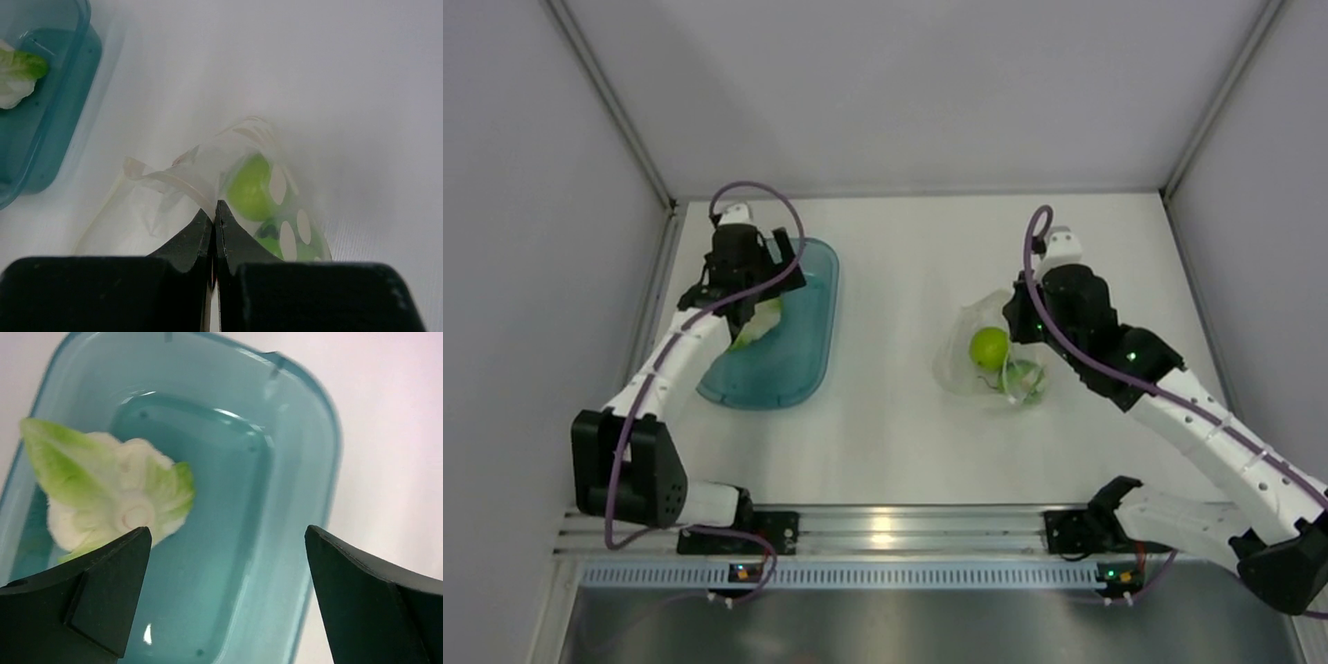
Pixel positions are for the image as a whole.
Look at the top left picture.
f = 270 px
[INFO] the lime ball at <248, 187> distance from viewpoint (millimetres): 359
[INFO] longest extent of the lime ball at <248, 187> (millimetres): 79
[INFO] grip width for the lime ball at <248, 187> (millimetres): 54
